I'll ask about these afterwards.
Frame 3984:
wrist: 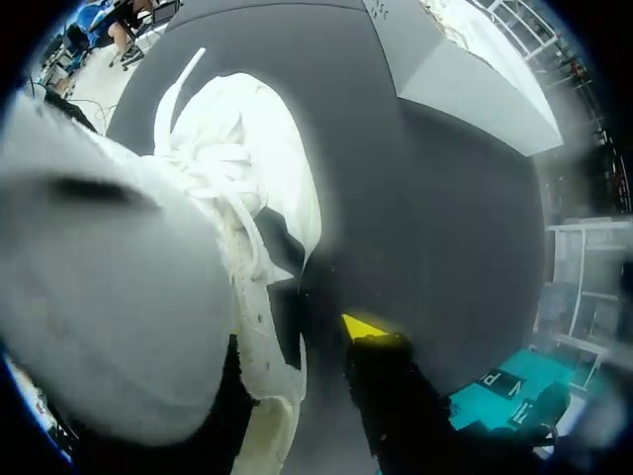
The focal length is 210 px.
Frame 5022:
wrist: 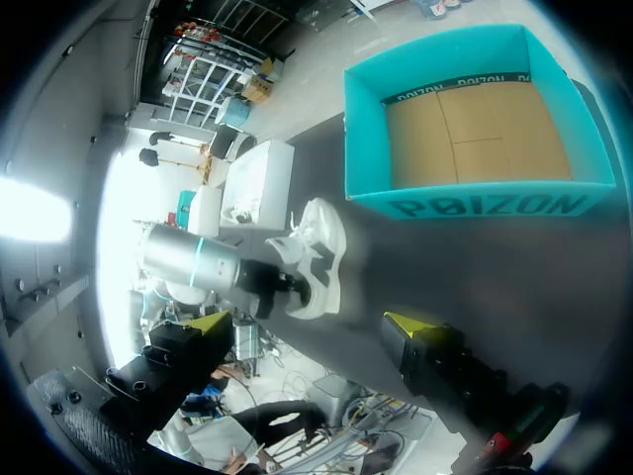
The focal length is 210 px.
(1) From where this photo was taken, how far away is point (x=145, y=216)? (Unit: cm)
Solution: Looks like 328.2 cm.
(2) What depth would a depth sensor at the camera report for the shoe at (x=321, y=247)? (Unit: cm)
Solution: Approximately 46.0 cm.
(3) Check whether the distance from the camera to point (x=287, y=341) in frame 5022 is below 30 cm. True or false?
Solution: False
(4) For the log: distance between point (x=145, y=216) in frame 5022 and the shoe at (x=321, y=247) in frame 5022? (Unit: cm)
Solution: Looks like 442.5 cm.
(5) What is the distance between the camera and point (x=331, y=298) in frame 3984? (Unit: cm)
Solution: It's roughly 16.3 cm from the lens.
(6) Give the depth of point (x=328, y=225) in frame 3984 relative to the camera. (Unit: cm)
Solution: Maybe 16.4 cm.
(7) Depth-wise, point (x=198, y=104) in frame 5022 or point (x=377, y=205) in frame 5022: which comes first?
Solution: Point (x=377, y=205) in frame 5022, I think.
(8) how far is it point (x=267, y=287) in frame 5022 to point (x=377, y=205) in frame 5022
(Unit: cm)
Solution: My estimate is 25.0 cm.
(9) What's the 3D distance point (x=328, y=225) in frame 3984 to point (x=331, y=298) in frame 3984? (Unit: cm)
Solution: 5.9 cm or so.
